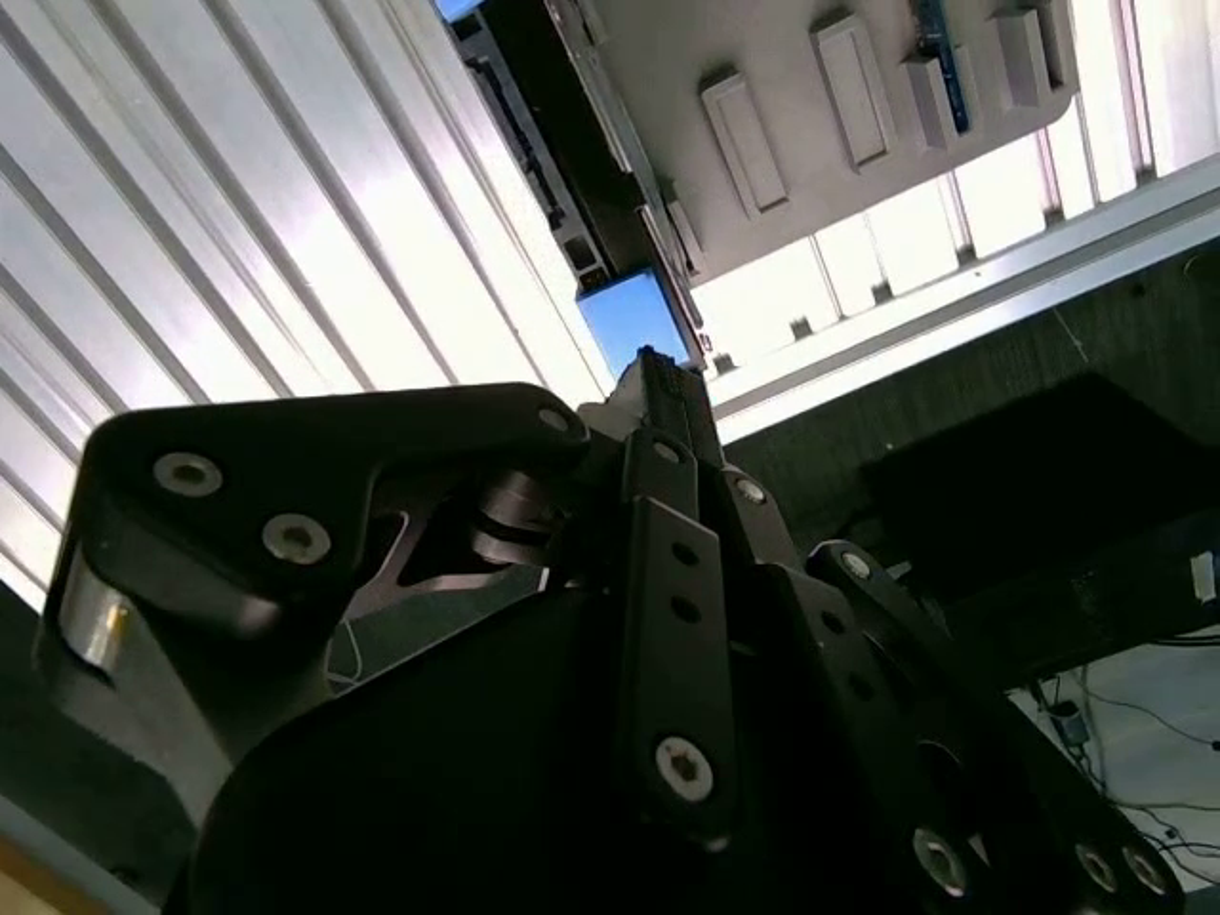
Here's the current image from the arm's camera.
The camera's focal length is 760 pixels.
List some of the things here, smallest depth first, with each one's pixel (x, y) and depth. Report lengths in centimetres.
1. blue block: [631, 313], 18.8 cm
2. blue pen: [933, 39], 27.5 cm

